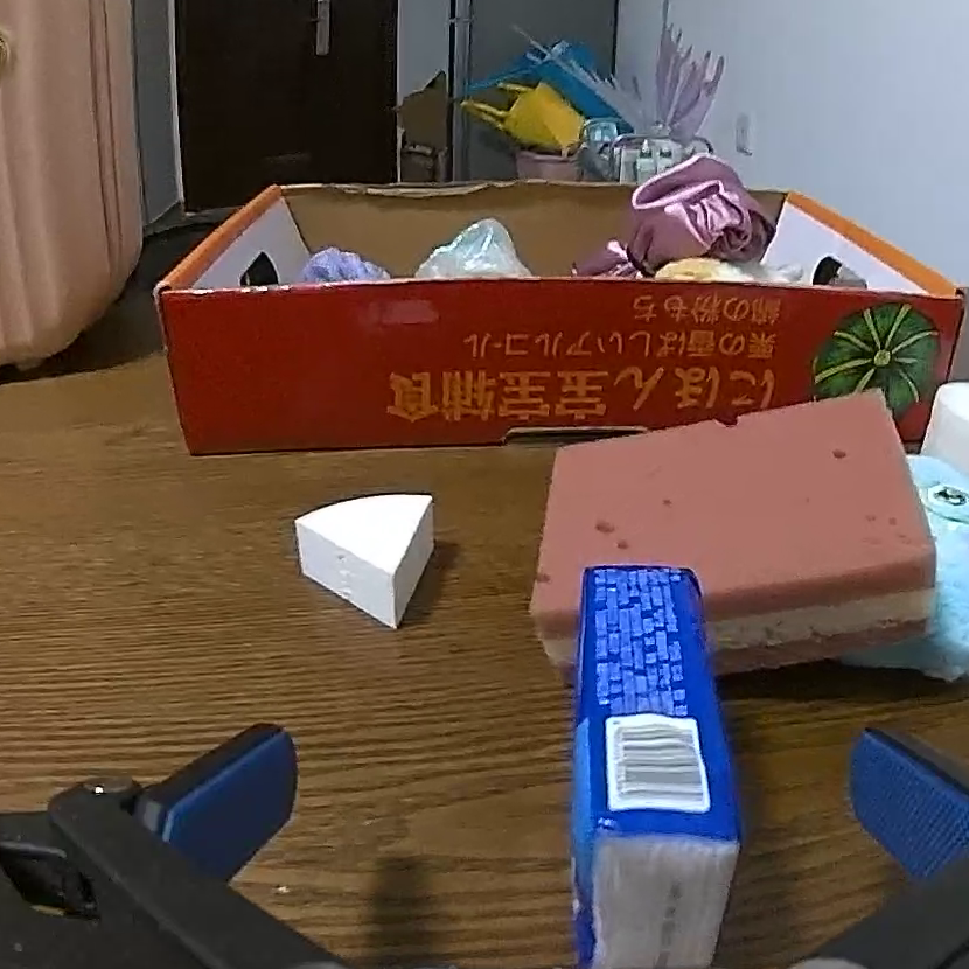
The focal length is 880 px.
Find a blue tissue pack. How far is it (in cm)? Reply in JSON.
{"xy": [652, 766], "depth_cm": 13.6}
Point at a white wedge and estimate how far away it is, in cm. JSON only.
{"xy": [364, 546], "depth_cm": 24.6}
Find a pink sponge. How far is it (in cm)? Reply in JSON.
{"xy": [730, 518], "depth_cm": 21.5}
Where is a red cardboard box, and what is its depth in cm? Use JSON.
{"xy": [558, 378], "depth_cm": 33.2}
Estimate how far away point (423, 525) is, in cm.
26.2
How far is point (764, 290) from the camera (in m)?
0.32
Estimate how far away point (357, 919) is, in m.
0.16
